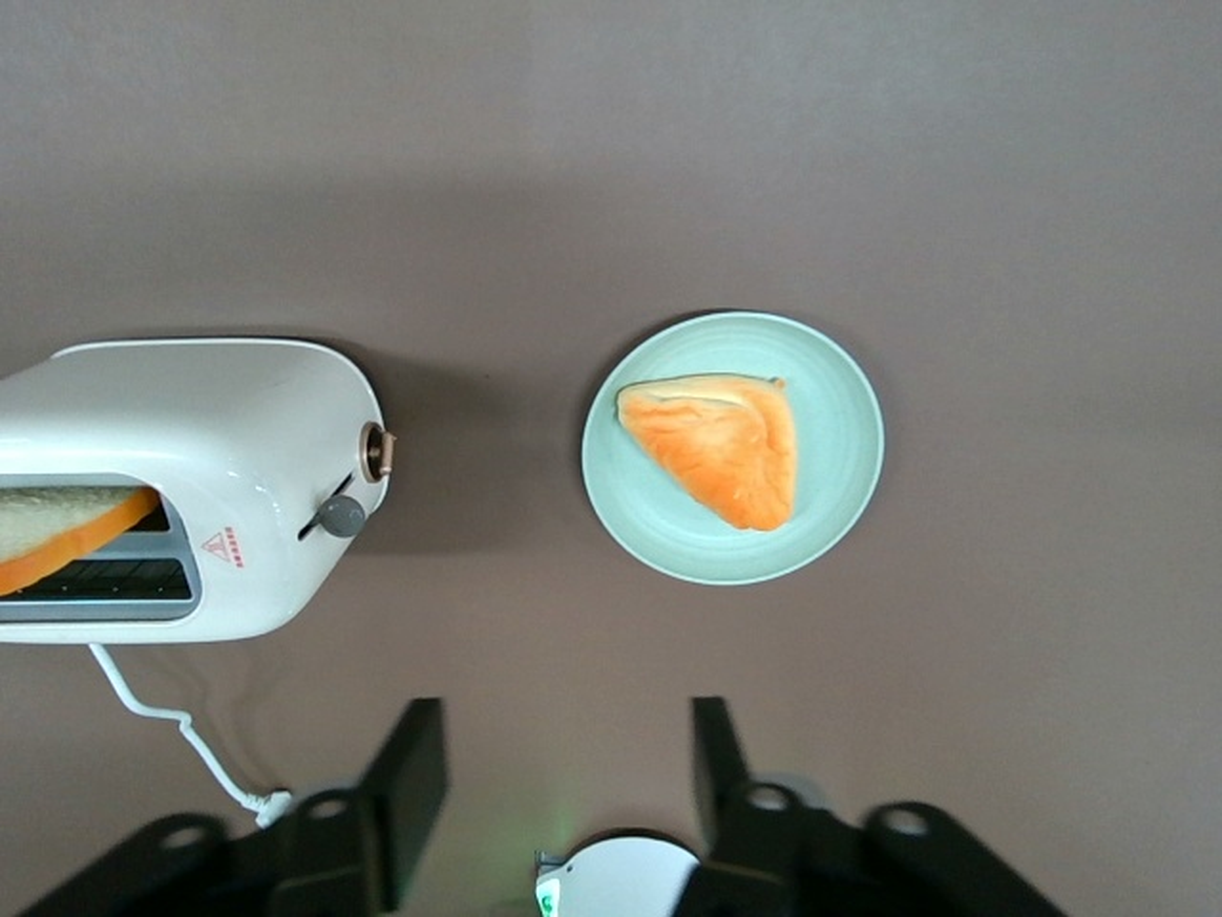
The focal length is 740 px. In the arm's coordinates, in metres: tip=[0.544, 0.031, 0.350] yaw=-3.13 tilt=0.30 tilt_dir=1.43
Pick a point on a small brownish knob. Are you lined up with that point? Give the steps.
Small brownish knob: pixel (380, 453)
Spot straight below the gripper: (628, 313)
Error right in the picture ≈ -0.162 m
Error up in the picture ≈ -0.079 m
Picture right, in the arm's axes = (cos(yaw), sin(yaw)) = (cos(-3.13), sin(-3.13)) = (-1.000, -0.012)
Picture up, in the arm's axes = (-sin(yaw), cos(yaw)) = (0.012, -1.000)
Move = error right × picture right + error up × picture up = -0.162 × (-1.000, -0.012) + (-0.079) × (0.012, -1.000) = (0.161, 0.081) m
Target = tip + move = (0.544, 0.031) + (0.161, 0.081) = (0.705, 0.112) m
Distance to move = √(0.161² + 0.081²) = 0.180 m
Lined up (within 0.02 m)? 0.180 ≥ 0.02, so no
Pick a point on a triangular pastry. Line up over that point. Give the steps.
Triangular pastry: pixel (722, 444)
Spot straight below the gripper: (628, 313)
Error right in the picture ≈ 0.059 m
Error up in the picture ≈ -0.073 m
Picture right, in the arm's axes = (cos(yaw), sin(yaw)) = (cos(-3.13), sin(-3.13)) = (-1.000, -0.012)
Picture up, in the arm's axes = (-sin(yaw), cos(yaw)) = (0.012, -1.000)
Move = error right × picture right + error up × picture up = 0.059 × (-1.000, -0.012) + (-0.073) × (0.012, -1.000) = (-0.060, 0.072) m
Target = tip + move = (0.544, 0.031) + (-0.060, 0.072) = (0.484, 0.103) m
Distance to move = √((-0.060)² + 0.072²) = 0.094 m
Lined up before moving (within 0.02 m)? 0.094 ≥ 0.02, so no
